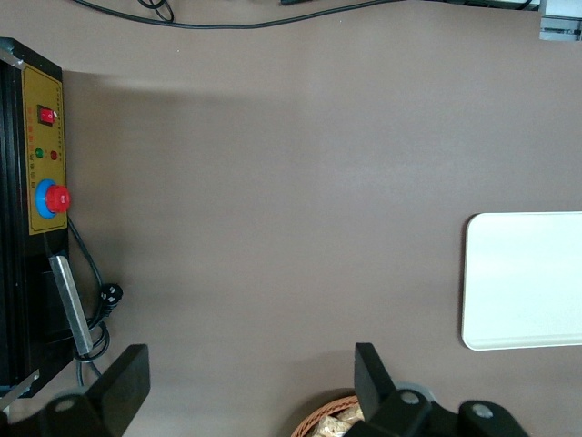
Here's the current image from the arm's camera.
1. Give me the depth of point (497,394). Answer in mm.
683 millimeters
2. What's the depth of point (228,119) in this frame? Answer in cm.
57.2 centimeters
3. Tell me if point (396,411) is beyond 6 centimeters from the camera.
yes
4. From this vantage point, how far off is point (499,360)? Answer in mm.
671 millimeters
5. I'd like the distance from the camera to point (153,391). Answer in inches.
23.9 inches
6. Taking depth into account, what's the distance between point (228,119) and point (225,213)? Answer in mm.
153 millimeters
